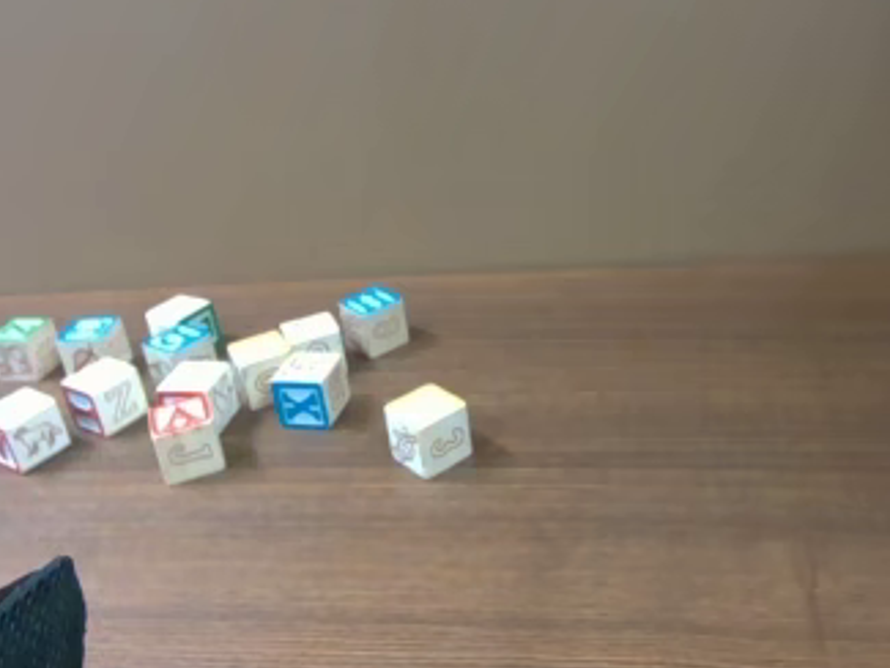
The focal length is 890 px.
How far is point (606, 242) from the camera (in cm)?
62.6
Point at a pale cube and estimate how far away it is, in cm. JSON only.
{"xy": [23, 343], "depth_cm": 53.8}
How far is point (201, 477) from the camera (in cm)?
43.6
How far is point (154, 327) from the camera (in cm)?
53.6
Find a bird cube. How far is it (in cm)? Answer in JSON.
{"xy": [23, 431], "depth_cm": 45.4}
